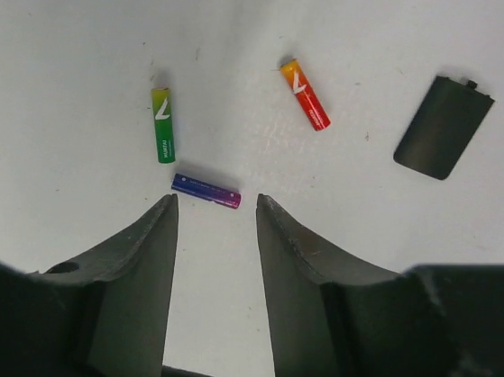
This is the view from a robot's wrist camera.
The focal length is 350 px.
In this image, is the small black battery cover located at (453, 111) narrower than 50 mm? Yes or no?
Yes

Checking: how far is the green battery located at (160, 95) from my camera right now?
195 mm

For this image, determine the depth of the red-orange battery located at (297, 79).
194 mm

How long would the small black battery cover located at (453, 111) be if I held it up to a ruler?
59 mm

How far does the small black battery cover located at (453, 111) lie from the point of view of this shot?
205 mm

